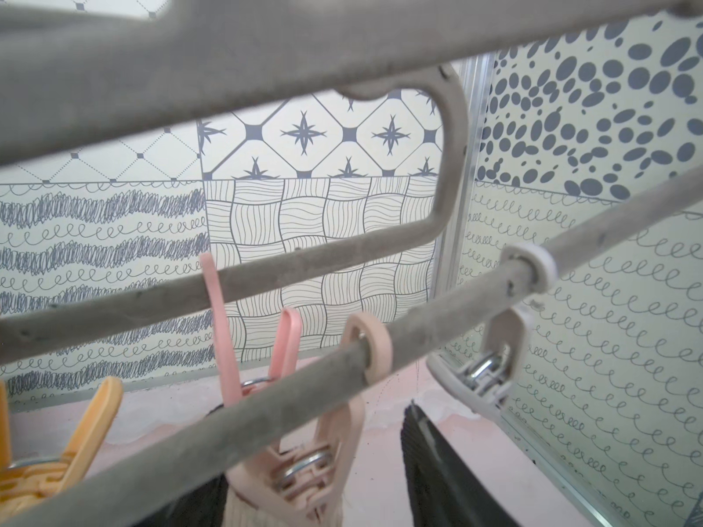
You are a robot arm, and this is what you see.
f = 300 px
* **greater camera distance (the surface at column 581, row 507, the surface at column 172, row 341):** the surface at column 172, row 341
* **the surface at column 136, row 192 depth:** 13.4 inches
* **closest to lens, the surface at column 252, row 154 or the surface at column 431, row 167:** the surface at column 252, row 154
* **the surface at column 575, row 394 range from camera:** 15.5 inches
* **the surface at column 570, row 104 z distance from camera:** 14.3 inches
* **the surface at column 431, row 167 distance from the surface at column 575, row 394:** 13.5 inches
